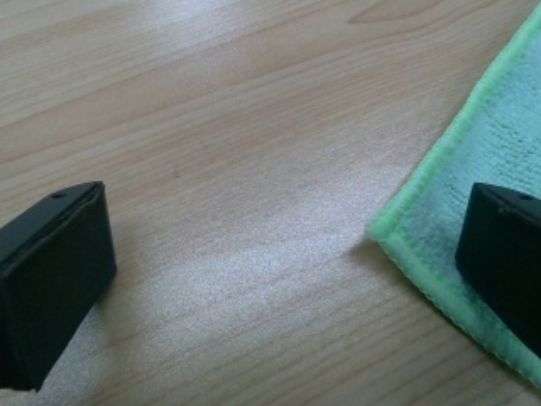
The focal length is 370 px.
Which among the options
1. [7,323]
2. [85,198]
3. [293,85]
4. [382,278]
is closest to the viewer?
[7,323]

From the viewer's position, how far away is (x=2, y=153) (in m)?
0.107

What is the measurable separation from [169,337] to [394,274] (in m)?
0.058

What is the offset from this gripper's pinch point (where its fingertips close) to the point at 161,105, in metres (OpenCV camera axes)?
(-0.042, -0.033, 0.004)

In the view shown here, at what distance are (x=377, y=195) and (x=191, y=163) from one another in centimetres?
5.5

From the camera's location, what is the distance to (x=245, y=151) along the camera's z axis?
110 millimetres

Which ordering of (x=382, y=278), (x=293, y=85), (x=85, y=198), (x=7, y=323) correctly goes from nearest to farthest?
(x=7, y=323)
(x=85, y=198)
(x=382, y=278)
(x=293, y=85)

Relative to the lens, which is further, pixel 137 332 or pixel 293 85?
pixel 293 85

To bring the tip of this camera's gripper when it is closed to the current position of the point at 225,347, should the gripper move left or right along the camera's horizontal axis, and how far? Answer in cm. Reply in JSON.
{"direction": "left", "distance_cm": 1.8}

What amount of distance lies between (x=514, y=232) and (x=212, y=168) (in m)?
0.076

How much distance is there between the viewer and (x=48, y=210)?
6.9 centimetres

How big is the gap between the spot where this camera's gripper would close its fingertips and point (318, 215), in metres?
0.011

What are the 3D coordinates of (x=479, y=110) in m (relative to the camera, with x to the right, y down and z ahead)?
(0.060, -0.027, 0.106)

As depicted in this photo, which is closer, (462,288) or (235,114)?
(462,288)

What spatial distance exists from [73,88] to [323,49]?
8.5 cm

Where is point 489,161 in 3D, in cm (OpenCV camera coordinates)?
(5.9, -1.1, 10.0)

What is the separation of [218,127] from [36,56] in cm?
6.9

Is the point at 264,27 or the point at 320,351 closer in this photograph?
the point at 320,351

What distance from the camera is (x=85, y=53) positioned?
4.85 inches

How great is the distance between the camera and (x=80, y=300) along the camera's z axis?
7.2 centimetres

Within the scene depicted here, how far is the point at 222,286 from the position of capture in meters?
0.094

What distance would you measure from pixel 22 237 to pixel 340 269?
0.234 ft

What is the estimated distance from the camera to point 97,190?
0.079m

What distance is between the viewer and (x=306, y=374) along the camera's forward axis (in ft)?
0.284

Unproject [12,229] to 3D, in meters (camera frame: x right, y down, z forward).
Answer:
(-0.045, 0.005, 0.062)

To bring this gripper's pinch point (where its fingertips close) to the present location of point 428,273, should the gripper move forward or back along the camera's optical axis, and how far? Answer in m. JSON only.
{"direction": "back", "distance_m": 0.025}

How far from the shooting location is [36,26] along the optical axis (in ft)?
0.418
